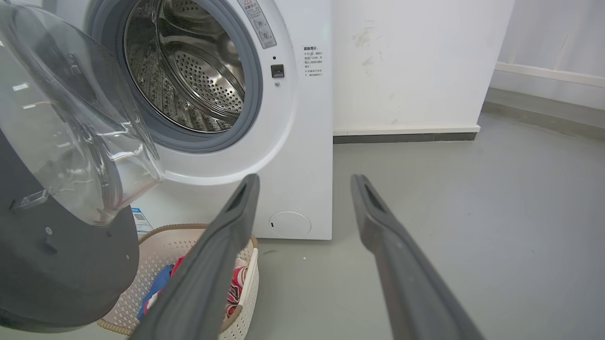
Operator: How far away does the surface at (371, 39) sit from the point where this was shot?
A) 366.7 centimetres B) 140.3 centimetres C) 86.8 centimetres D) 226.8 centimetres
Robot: C
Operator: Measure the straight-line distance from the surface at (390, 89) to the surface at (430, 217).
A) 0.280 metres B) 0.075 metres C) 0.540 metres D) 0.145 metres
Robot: C
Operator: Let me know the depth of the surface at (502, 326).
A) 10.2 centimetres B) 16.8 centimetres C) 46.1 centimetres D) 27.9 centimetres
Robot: C
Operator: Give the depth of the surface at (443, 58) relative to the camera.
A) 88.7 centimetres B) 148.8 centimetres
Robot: A
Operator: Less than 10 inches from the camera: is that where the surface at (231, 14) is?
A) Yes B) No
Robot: B
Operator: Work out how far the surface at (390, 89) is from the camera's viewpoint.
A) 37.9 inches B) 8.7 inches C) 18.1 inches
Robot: A
